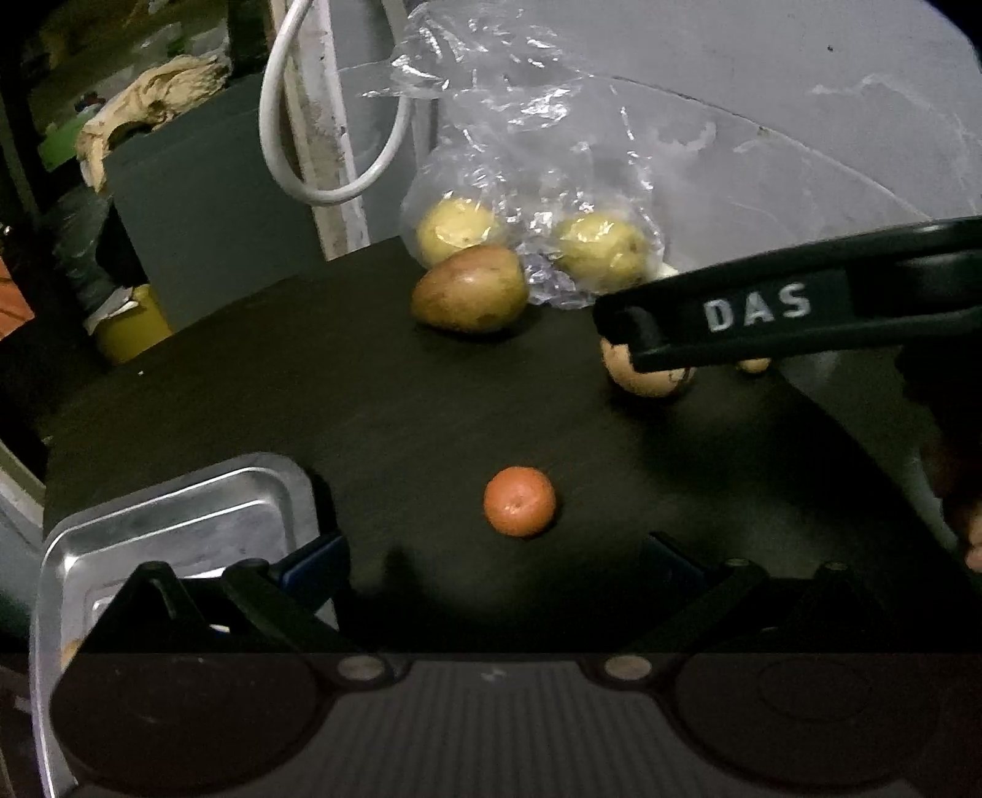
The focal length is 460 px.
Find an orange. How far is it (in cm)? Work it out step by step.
Pixel: (520, 501)
Edges: (482, 499), (557, 505)
Size in the image = √((557 − 482)² + (505 − 499)²) = 75 px
Real size ≈ 3.1 cm
Depth = focal length × real size / size in the image = 460 × 3.1 / 75 = 19.0 cm
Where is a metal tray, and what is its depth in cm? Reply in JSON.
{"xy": [166, 522], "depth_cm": 19.3}
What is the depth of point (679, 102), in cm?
21.5
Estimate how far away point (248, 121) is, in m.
0.656
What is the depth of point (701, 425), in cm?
23.1
